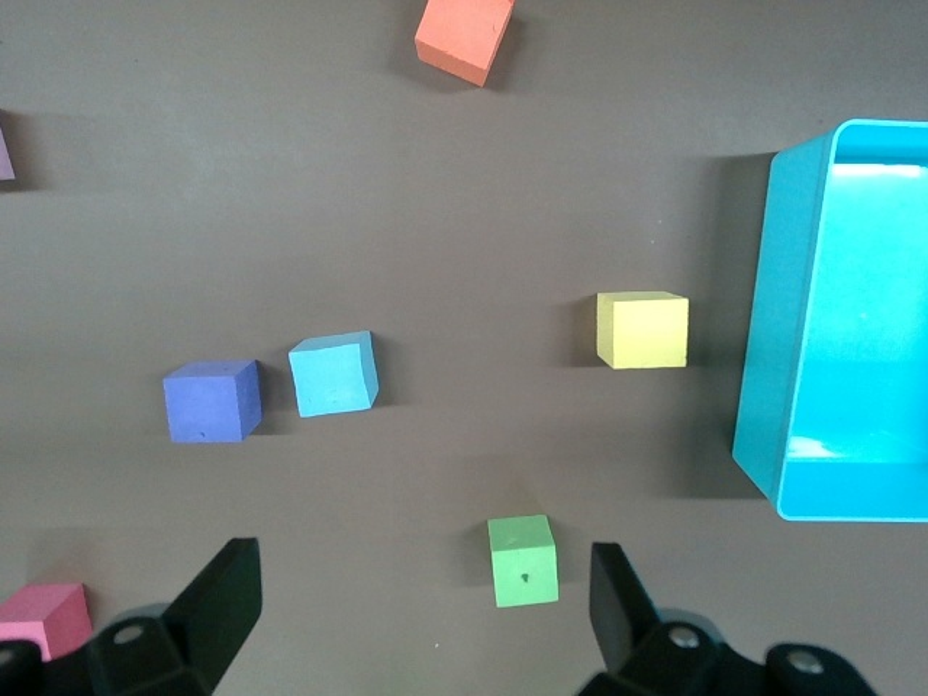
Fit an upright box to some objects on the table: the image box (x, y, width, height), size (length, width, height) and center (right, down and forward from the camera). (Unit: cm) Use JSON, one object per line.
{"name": "yellow cube", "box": [597, 291, 92, 79], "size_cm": [6.7, 6.3, 6.6], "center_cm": [15.4, -2.1, 50.3]}
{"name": "purple cube", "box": [164, 360, 98, 84], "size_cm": [6.8, 6.2, 6.2], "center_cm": [-22.3, 4.4, 51.3]}
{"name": "green cube", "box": [489, 515, 69, 93], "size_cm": [6.5, 6.0, 6.1], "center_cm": [5.7, 20.5, 55.2]}

